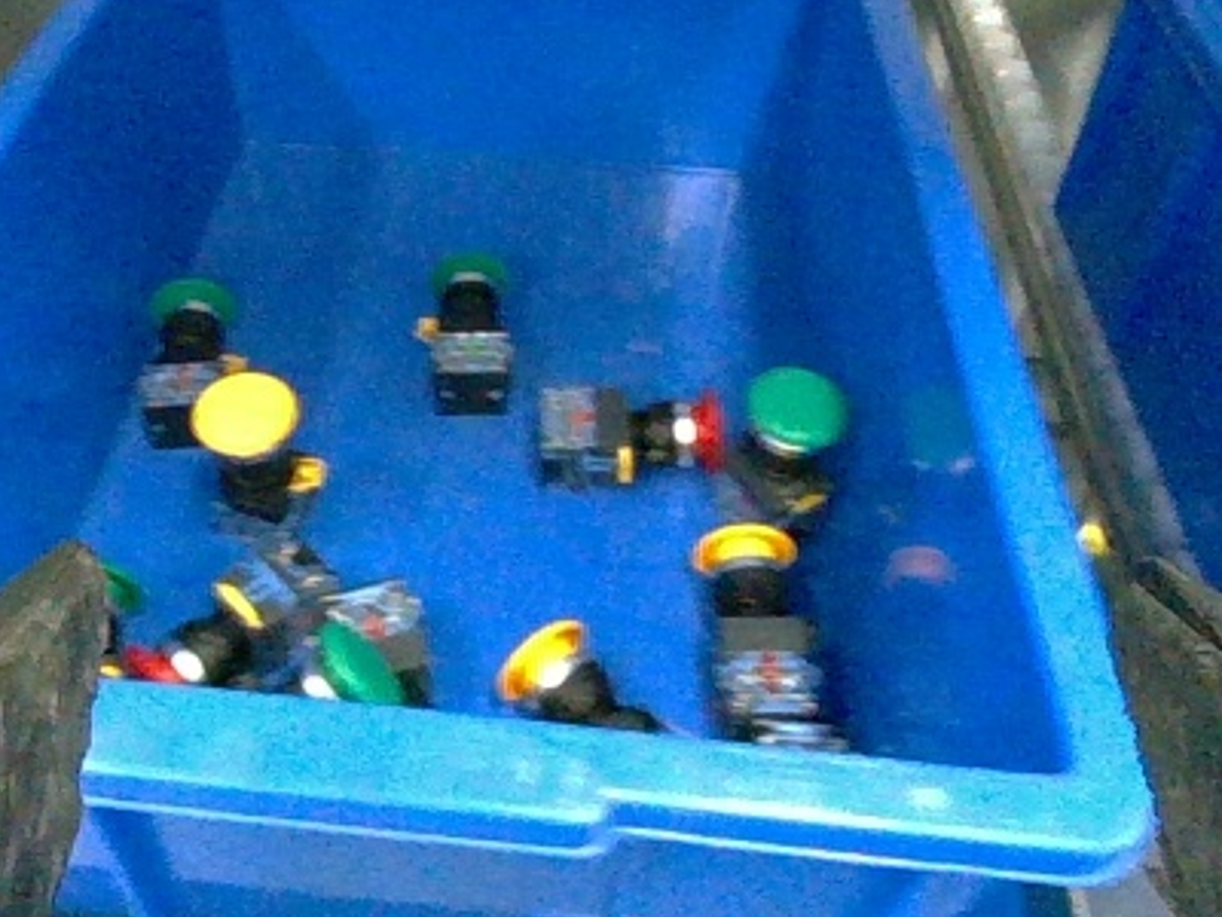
If the yellow cap @ (248,411) tows the green-capped button @ (798,411) behind it, which way is the pair heading in the image, left or right?
left
If a sheet slid horizontally across the camera's lens and covered the yellow cap @ (248,411) before the green-capped button @ (798,411), which side did it come in from, left or right?
left
